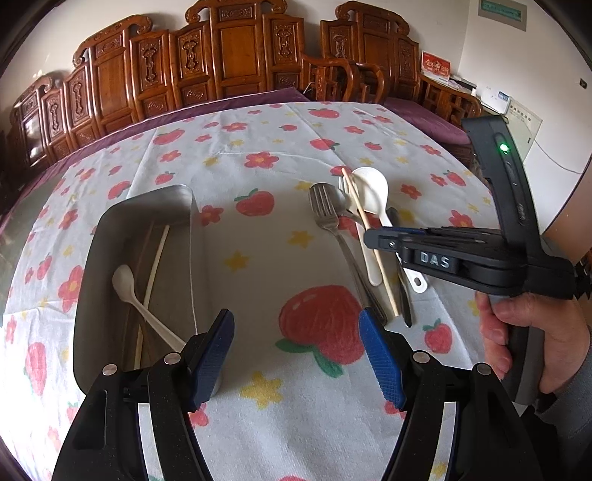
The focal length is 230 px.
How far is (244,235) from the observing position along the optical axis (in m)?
0.251

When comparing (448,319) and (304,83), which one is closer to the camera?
(448,319)

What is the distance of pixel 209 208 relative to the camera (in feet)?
0.917

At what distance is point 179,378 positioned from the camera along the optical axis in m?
0.064

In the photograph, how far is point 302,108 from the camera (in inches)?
21.34

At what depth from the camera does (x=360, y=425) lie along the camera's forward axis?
0.132m

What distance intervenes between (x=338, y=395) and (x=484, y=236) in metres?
0.171

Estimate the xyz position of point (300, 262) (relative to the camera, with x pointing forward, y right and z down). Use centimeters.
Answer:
(23.1, 0.4, 2.2)

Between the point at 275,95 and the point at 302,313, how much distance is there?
1.088m

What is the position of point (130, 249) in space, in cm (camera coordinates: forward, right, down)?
(23.1, -20.3, 0.9)

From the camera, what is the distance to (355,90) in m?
0.655

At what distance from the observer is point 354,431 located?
0.423ft

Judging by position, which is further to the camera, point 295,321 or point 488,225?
point 488,225

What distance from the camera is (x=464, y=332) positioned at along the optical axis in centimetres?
17.9

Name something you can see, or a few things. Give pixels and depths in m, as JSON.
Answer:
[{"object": "metal tray", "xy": [177, 200], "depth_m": 0.233}, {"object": "floral cloth", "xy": [260, 231], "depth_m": 0.256}, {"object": "white spoon", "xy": [126, 283], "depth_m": 0.182}]

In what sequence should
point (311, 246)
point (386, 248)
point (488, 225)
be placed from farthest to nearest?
point (488, 225) > point (311, 246) > point (386, 248)

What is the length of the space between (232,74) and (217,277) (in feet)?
3.844

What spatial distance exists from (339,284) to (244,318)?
0.308ft
